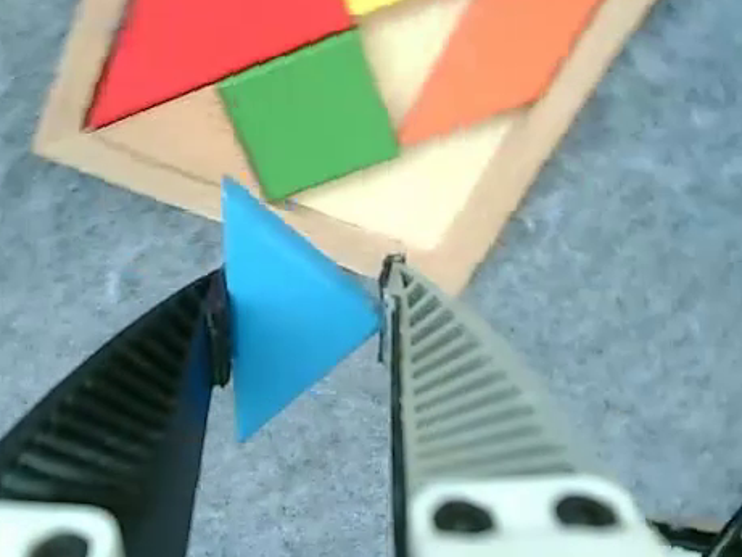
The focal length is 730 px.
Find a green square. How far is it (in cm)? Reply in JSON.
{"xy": [309, 113], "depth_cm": 18.0}
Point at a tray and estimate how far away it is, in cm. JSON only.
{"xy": [430, 187], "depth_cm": 19.7}
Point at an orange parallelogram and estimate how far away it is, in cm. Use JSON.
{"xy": [527, 24], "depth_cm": 17.0}
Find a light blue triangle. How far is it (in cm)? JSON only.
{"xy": [282, 311], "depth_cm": 12.4}
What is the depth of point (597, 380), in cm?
22.7
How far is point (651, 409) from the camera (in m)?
0.232
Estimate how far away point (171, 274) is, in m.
0.214
